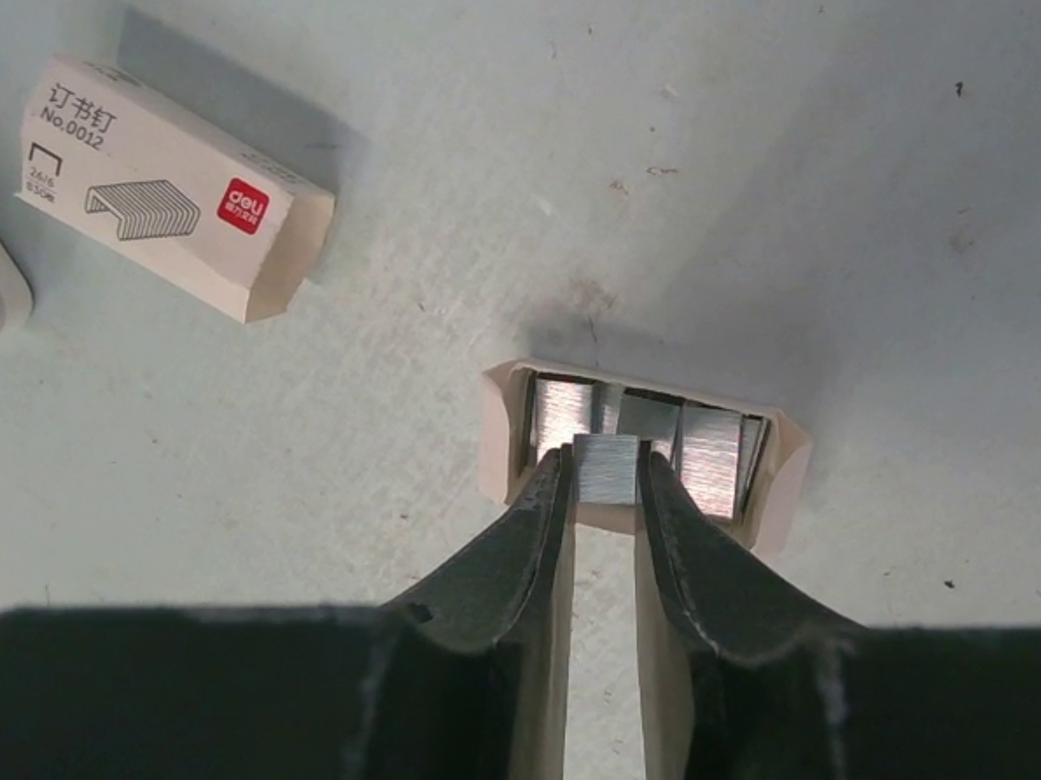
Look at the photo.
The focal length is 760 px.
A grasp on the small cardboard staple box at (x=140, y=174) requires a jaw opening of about 31 millimetres.
